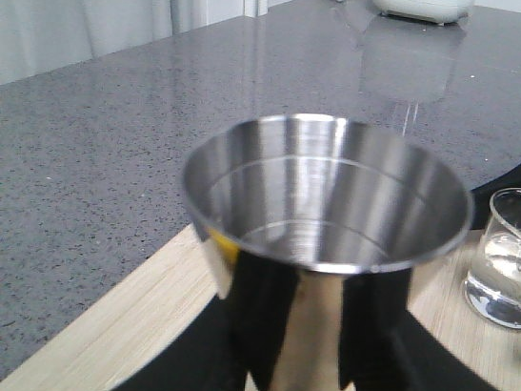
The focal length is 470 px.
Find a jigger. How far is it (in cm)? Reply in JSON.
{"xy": [320, 208], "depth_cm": 10.1}
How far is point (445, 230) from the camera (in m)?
0.077
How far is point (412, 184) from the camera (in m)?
0.088
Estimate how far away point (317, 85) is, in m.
0.598
